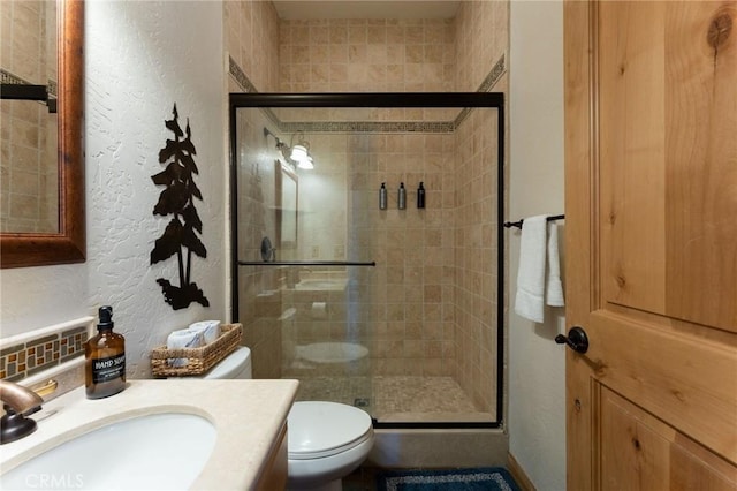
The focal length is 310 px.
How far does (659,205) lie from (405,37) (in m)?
2.57

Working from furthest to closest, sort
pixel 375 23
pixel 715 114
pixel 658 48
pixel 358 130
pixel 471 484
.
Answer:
pixel 375 23 > pixel 358 130 > pixel 471 484 > pixel 658 48 > pixel 715 114

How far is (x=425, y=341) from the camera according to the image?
253cm

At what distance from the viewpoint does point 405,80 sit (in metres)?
2.58

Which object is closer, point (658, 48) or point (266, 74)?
point (658, 48)

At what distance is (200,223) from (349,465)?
3.86 feet

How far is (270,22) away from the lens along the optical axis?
2295mm

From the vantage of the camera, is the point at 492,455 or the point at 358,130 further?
the point at 358,130

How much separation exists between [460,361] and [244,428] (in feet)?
6.84

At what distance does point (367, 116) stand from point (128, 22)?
1426mm

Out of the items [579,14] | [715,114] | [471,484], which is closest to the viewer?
[715,114]

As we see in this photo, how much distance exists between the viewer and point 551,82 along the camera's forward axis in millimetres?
1227

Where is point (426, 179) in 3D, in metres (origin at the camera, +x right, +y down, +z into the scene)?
(0.48, -0.55, 2.54)

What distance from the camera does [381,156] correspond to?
2.46 m

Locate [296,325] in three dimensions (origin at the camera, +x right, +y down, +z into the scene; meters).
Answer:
(-0.51, 0.57, 2.19)

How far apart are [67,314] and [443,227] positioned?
88.9 inches

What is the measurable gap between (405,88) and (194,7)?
169cm

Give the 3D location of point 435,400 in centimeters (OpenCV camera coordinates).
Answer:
(47, 107, 213)

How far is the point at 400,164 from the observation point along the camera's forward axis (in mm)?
2537

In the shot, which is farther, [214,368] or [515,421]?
[515,421]

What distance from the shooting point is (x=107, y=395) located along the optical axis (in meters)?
0.71

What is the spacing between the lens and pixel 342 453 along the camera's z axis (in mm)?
1155

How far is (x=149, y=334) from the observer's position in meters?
1.04
